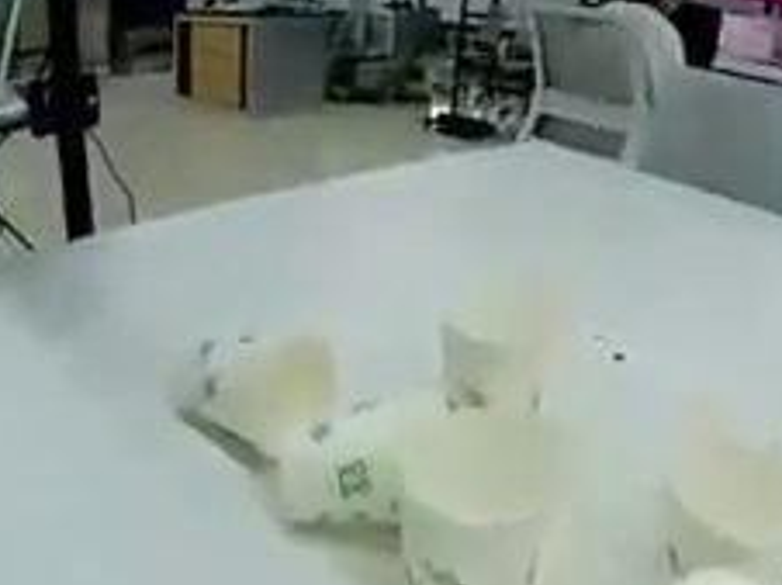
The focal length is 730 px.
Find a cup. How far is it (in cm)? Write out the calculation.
Position in the image: (482, 462)
Opposite edges: (403, 526), (548, 526)
Size in the image = 548 − 403 = 145 px
True size ≈ 5.7 cm
Depth = focal length × true size ÷ size in the image = 730 × 5.7 ÷ 145 = 28.7 cm
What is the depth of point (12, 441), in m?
0.398
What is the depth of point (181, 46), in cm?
530.5
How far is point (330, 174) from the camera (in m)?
3.821
